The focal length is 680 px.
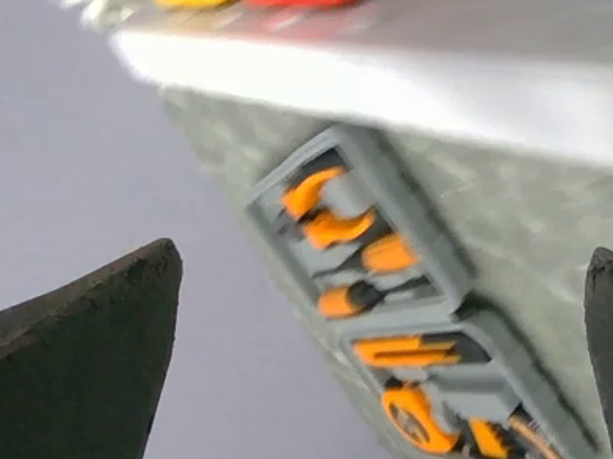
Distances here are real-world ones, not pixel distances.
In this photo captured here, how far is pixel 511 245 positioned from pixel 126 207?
14.44 inches

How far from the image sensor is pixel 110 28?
381mm

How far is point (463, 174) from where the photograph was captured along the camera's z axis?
0.329 meters

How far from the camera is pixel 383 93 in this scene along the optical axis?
200 mm

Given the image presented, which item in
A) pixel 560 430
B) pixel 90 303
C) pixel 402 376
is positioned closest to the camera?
pixel 90 303

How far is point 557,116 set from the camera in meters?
0.150

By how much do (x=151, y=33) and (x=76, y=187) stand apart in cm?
29.0

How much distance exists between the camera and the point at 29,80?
561 mm

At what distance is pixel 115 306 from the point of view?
4.79 inches

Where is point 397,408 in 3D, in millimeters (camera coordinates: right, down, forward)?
(72, 137, 528)

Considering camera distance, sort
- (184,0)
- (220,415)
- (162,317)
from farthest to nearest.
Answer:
(220,415)
(184,0)
(162,317)

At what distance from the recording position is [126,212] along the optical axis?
23.49 inches

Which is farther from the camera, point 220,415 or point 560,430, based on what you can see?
point 220,415

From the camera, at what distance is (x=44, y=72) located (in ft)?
1.855

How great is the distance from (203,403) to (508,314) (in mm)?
344

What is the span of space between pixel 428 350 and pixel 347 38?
265 millimetres

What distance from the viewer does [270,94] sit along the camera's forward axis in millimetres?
258

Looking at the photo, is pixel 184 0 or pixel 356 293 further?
pixel 356 293

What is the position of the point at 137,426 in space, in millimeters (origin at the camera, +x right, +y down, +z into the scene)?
(-30, 36, 134)

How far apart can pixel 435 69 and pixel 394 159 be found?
190 millimetres

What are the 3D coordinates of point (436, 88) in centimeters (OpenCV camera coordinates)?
(3.5, -3.8, 17.9)

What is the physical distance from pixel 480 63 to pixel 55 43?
486 mm
